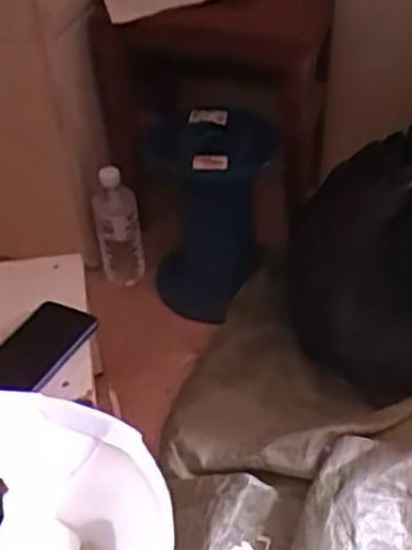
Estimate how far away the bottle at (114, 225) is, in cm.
113.9
